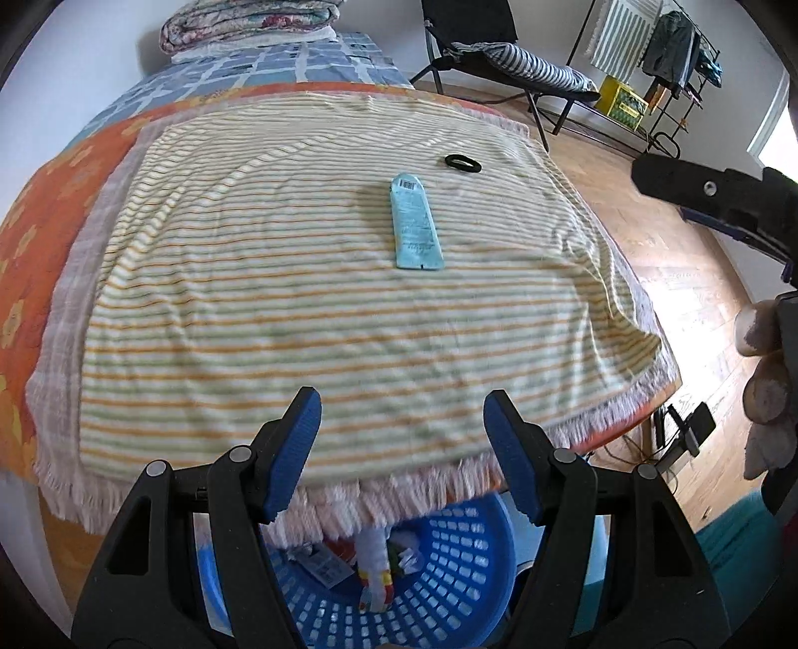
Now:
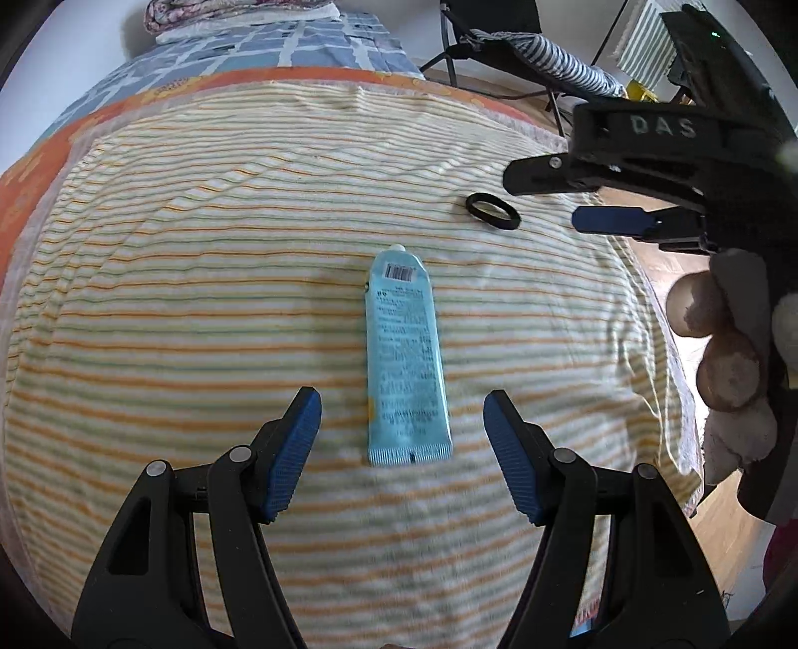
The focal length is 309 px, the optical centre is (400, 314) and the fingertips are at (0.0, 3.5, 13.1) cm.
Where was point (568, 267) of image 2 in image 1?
[519, 196]
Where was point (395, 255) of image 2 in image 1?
[405, 175]
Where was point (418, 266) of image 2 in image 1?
[417, 182]
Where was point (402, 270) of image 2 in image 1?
[408, 183]
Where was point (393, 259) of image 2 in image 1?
[403, 178]
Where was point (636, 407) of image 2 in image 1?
[579, 273]
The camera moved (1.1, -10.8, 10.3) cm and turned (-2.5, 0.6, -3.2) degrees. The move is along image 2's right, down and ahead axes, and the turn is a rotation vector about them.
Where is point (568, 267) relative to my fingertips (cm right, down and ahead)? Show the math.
Same point in image 1: (519, 196)
Lens distortion: too large to triangulate
Depth by eye ~ 21.5 cm
Right of the camera ~ 13.2 cm
Down from the camera ~ -3.7 cm
Offset = (right, down, depth) - fingertips = (13.2, -3.7, 21.5) - (0.0, 3.5, 13.1) = (13.2, -7.2, 8.4) cm
Between the fingers? no
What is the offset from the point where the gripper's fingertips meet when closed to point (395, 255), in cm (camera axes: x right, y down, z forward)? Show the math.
Same point in image 1: (405, 175)
Lens distortion: too large to triangulate
Depth by eye ~ 15.6 cm
Right of the camera = (x - centre x) * depth / focal length = (395 - 400) * 15.6 / 309 = -0.3 cm
Down from the camera = (y - centre y) * depth / focal length = (255 - 314) * 15.6 / 309 = -3.0 cm
Offset = (right, down, depth) - fingertips = (-0.3, -3.0, 15.6) - (0.0, 3.5, 13.1) = (-0.3, -6.5, 2.5) cm
Between the fingers? no
